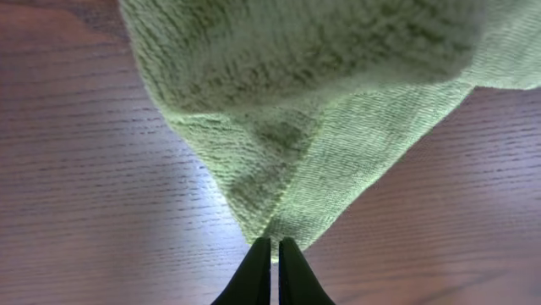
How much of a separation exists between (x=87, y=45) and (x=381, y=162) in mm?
127

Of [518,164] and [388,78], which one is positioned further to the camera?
[518,164]

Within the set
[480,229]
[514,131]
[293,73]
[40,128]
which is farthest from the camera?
[480,229]

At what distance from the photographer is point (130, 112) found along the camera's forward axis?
0.371ft

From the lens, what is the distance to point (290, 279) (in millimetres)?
65

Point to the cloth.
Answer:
(321,102)

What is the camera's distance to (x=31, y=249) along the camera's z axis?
142mm

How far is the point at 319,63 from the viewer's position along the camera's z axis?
84 mm

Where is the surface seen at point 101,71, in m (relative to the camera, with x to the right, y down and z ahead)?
(-0.066, -0.031, 0.104)

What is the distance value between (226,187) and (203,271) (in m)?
0.079

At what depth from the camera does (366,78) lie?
0.086m

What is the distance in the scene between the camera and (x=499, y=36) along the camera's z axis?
3.68 inches

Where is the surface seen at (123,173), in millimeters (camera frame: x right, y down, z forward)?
(-69, 9, 126)

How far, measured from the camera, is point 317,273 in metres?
0.179

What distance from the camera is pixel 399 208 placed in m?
0.159

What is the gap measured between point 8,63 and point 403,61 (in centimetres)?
13.7

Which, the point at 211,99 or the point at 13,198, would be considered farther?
the point at 13,198

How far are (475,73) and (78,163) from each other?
0.545ft
